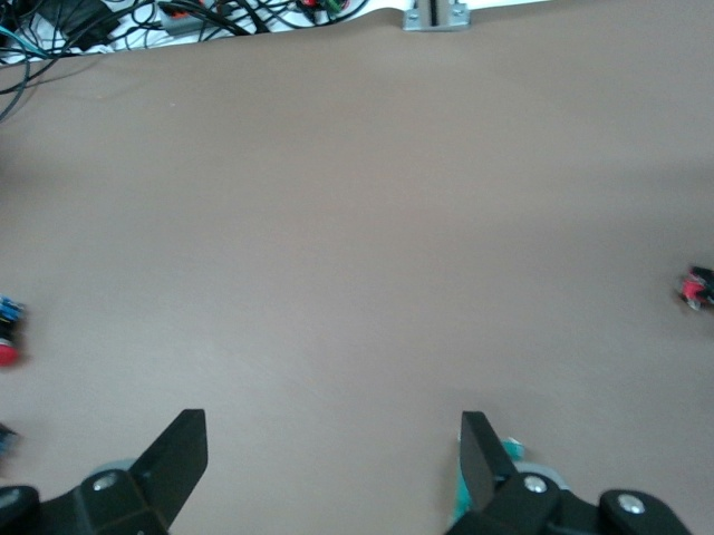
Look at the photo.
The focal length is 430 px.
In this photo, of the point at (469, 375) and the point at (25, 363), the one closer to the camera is the point at (469, 375).
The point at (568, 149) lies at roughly 440 mm from the camera.
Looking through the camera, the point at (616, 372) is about 346 mm away.
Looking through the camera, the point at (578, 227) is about 403 mm away.
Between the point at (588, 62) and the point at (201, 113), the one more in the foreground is the point at (588, 62).
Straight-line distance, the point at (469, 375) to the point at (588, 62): 379 mm.
